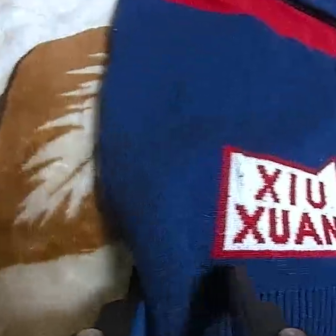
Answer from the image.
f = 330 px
distance between the surface at [120, 21] and the surface at [14, 228]: 12.6 cm.
nearer of the surface at [223, 105] and the surface at [270, 310]: The surface at [270, 310].
distance camera to the surface at [44, 198]: 11.6 cm.
sensor-to-surface at [14, 228] distance: 10.8 cm.
the surface at [142, 322] compared to the surface at [120, 21], nearer: The surface at [142, 322].
depth of the surface at [165, 141]: 13.5 cm.
